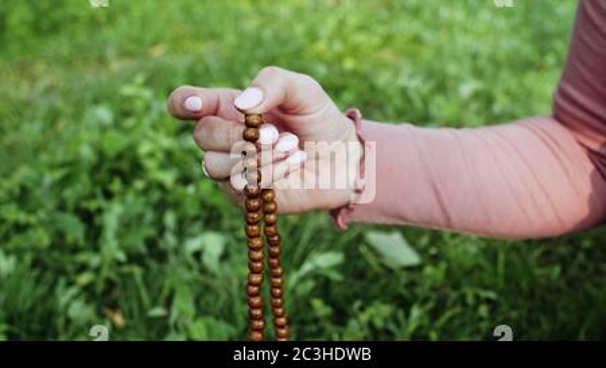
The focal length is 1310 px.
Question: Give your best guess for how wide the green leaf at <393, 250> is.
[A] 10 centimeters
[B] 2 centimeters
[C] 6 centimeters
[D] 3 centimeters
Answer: [D] 3 centimeters

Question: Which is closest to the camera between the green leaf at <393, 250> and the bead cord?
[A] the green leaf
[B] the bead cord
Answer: [B] the bead cord

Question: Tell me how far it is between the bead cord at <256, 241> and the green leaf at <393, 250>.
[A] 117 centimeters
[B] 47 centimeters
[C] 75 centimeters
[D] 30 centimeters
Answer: [B] 47 centimeters

